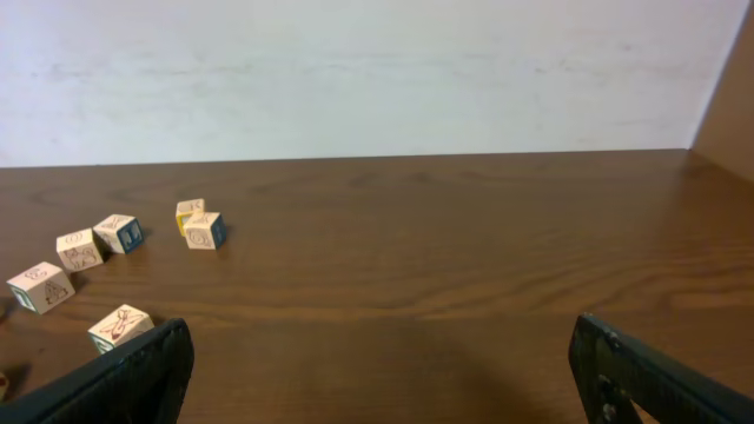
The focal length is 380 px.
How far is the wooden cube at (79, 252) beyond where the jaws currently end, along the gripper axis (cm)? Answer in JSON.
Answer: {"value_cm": 24.3}
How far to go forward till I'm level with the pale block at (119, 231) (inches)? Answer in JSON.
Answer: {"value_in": 10.6}
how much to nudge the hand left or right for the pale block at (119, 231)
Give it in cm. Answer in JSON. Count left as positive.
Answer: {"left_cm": 26.1}
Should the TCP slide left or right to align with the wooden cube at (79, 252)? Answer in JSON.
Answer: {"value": "left"}
